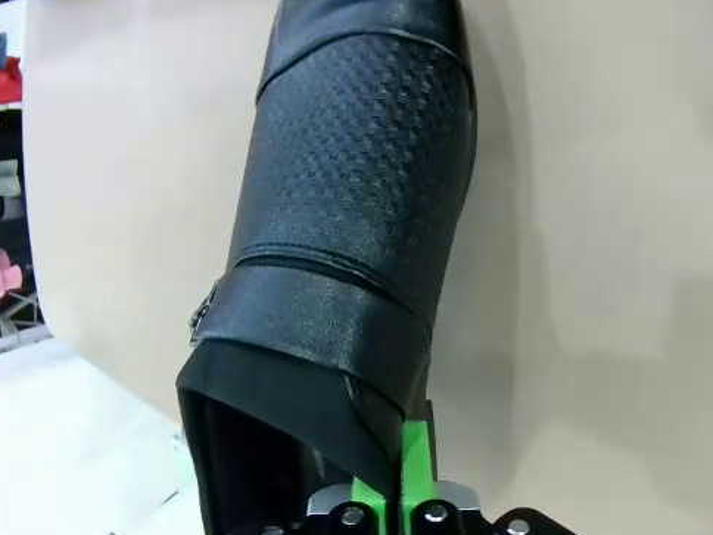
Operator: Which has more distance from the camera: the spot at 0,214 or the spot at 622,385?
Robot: The spot at 0,214.
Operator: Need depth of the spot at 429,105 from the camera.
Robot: 140 millimeters.
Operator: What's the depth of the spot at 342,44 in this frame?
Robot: 145 millimeters.
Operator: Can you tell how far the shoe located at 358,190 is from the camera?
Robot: 132 millimeters.
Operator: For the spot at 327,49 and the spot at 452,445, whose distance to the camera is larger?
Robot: The spot at 452,445.
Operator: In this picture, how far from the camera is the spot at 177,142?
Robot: 326 millimeters.
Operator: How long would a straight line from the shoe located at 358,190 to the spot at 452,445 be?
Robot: 155 millimeters.
